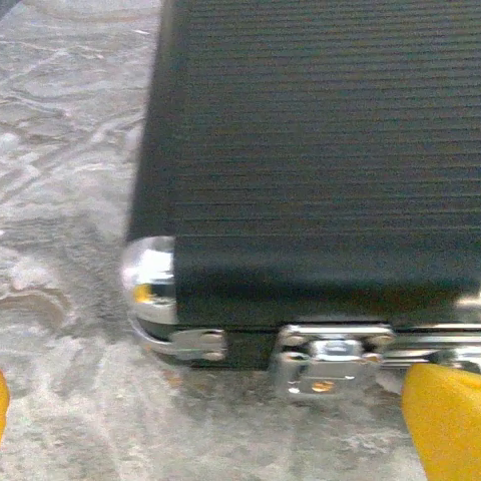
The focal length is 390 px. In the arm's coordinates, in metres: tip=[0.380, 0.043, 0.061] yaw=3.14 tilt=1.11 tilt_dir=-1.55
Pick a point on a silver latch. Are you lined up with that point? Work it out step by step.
Silver latch: at (332, 356)
Where the gripper would land, going straight down: (208, 431)
Gap right in the picture ~ 0.032 m
Gap up in the picture ~ 0.008 m
Picture right, in the arm's axes = (cos(yaw), sin(yaw)) = (cos(3.14), sin(3.14)) = (-1.000, 0.002)
Picture up, in the arm's axes = (-sin(yaw), cos(yaw)) = (-0.002, -1.000)
Move = gap right * picture right + gap up * picture up = 0.032 * (-1.000, 0.002) + 0.008 * (-0.002, -1.000) = (-0.032, -0.008) m
New position = tip + move = (0.380, 0.043) + (-0.032, -0.008) = (0.348, 0.035) m
Length of the move = sqrt((-0.032)**2 + (-0.008)**2) = 0.033 m
Lined up (within 0.02 m)? 0.033 >= 0.02, so no
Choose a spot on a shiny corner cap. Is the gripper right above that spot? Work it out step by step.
Shiny corner cap: at (149, 281)
Where the gripper would land, going straight down: (208, 431)
Gap right in the picture ~ -0.011 m
Gap up in the picture ~ 0.019 m
Picture right, in the arm's axes = (cos(yaw), sin(yaw)) = (cos(3.14), sin(3.14)) = (-1.000, 0.002)
Picture up, in the arm's axes = (-sin(yaw), cos(yaw)) = (-0.002, -1.000)
Move = gap right * picture right + gap up * picture up = -0.011 * (-1.000, 0.002) + 0.019 * (-0.002, -1.000) = (0.011, -0.019) m
New position = tip + move = (0.380, 0.043) + (0.011, -0.019) = (0.391, 0.024) m
Length of the move = sqrt(0.011**2 + (-0.019)**2) = 0.022 m
Lined up (within 0.02 m)? 0.022 >= 0.02, so no
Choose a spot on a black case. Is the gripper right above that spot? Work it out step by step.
Black case: at (332, 150)
Where the gripper would land, going straight down: (208, 431)
Gap right in the picture ~ 0.035 m
Gap up in the picture ~ 0.053 m
Picture right, in the arm's axes = (cos(yaw), sin(yaw)) = (cos(3.14), sin(3.14)) = (-1.000, 0.002)
Picture up, in the arm's axes = (-sin(yaw), cos(yaw)) = (-0.002, -1.000)
Move = gap right * picture right + gap up * picture up = 0.035 * (-1.000, 0.002) + 0.053 * (-0.002, -1.000) = (-0.035, -0.053) m
New position = tip + move = (0.380, 0.043) + (-0.035, -0.053) = (0.345, -0.010) m
Length of the move = sqrt((-0.035)**2 + (-0.053)**2) = 0.064 m
Lined up (within 0.02 m)? 0.064 >= 0.02, so no
